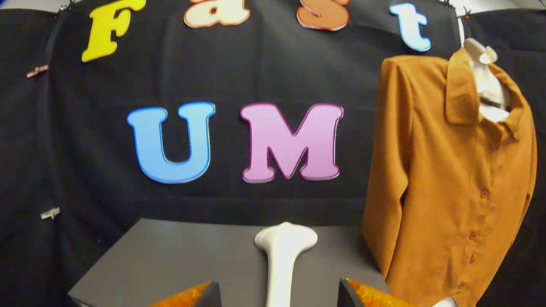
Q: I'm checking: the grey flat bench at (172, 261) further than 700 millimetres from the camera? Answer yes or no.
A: no
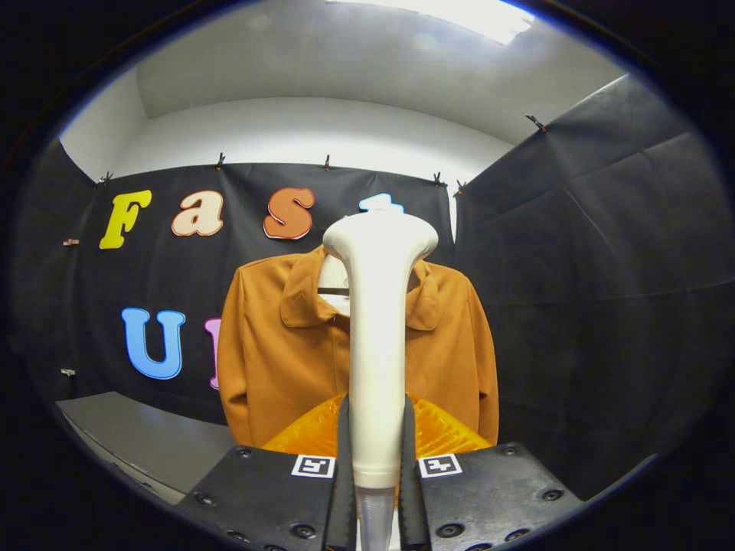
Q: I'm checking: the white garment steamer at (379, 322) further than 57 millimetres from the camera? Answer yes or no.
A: yes
